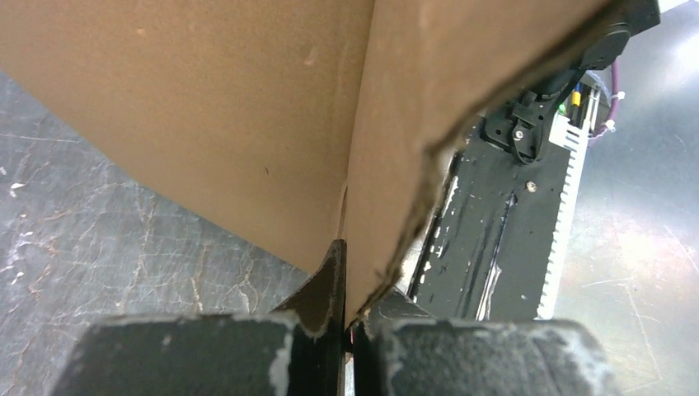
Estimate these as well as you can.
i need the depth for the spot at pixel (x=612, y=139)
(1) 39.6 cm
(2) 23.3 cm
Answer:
(1) 39.6 cm
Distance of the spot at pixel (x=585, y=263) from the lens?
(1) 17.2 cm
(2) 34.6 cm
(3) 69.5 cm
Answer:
(2) 34.6 cm
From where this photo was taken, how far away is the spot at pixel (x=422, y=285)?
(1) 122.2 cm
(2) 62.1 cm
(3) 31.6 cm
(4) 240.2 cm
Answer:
(3) 31.6 cm
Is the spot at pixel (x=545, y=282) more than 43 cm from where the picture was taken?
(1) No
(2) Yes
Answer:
(1) No
